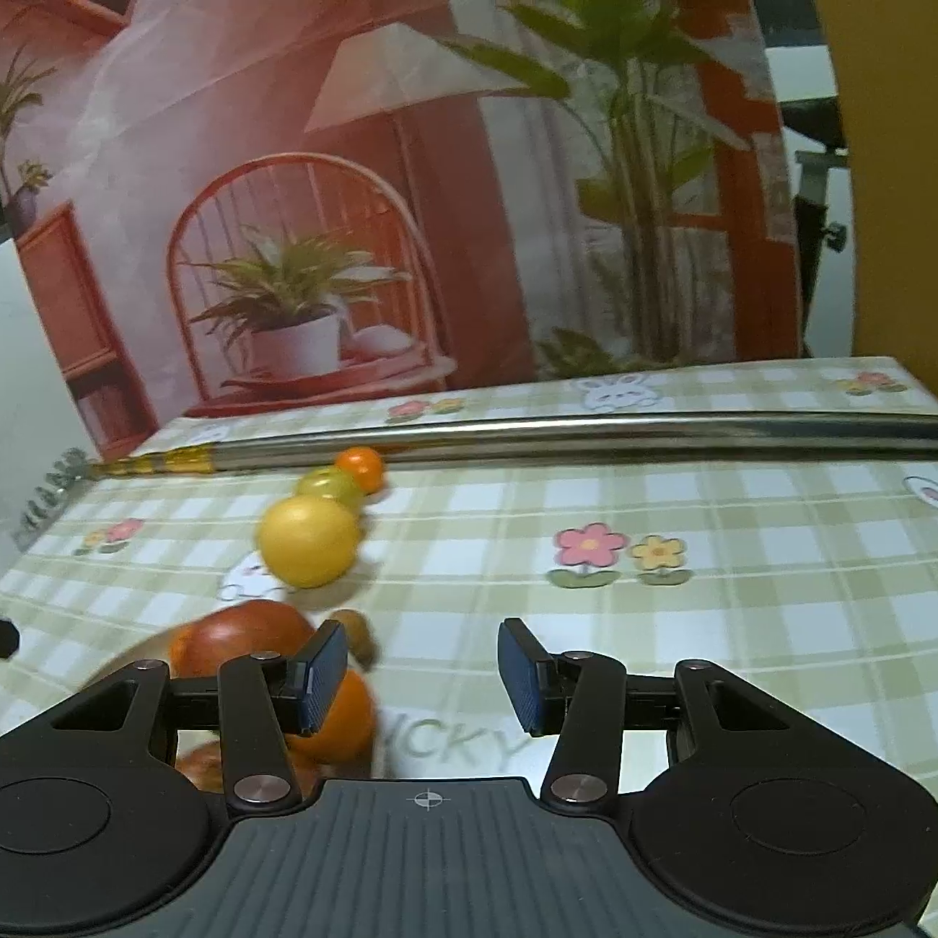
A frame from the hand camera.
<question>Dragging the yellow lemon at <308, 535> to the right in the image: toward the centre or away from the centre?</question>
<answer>toward the centre</answer>
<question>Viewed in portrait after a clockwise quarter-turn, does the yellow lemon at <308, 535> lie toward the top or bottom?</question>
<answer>top</answer>
